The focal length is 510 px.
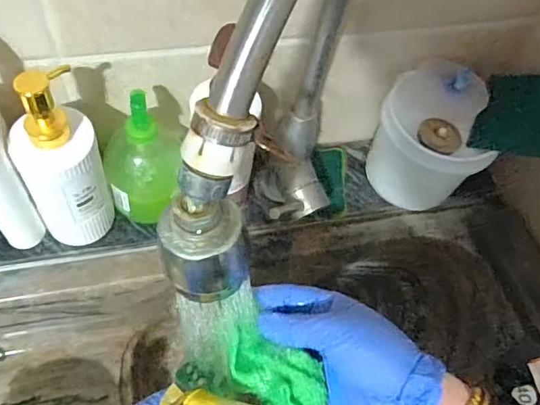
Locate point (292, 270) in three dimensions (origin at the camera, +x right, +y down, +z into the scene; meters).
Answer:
(0.026, 0.080, 0.606)

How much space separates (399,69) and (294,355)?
1.305 ft

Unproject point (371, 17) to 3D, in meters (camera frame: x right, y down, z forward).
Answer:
(0.099, -0.183, 0.504)

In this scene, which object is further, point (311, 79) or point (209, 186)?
point (311, 79)

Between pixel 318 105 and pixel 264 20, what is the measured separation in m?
0.387

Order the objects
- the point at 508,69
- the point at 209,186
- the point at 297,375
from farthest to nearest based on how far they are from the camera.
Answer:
the point at 508,69 → the point at 297,375 → the point at 209,186

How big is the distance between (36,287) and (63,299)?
32mm

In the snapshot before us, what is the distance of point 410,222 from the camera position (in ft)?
2.095

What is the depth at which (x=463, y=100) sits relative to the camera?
1.809 ft

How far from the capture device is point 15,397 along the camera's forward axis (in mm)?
567

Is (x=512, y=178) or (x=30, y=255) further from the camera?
(x=512, y=178)

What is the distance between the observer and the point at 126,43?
18.23 inches

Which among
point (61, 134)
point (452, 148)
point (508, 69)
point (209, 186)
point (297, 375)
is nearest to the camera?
point (209, 186)

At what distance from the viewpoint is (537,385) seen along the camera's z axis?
0.299m

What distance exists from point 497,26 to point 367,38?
153 millimetres

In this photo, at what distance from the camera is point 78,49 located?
1.494ft

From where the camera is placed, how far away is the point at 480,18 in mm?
561

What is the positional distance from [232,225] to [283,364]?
0.116 meters

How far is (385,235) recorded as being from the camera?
0.618 metres

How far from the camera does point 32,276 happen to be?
550 mm

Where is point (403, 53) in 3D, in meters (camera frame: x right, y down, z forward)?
(0.152, -0.171, 0.588)

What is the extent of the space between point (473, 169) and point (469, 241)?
0.406 feet

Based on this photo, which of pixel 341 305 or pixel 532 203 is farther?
pixel 532 203
